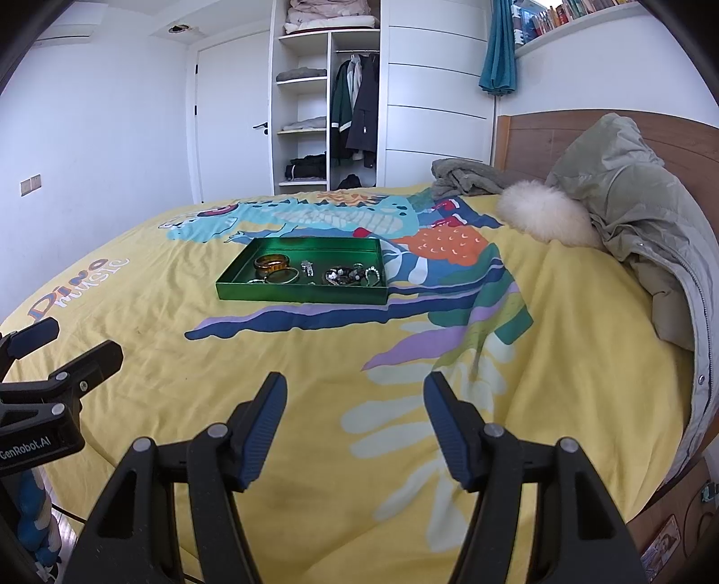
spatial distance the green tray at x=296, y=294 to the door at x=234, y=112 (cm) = 243
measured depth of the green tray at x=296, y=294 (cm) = 45
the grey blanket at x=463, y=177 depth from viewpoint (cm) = 84
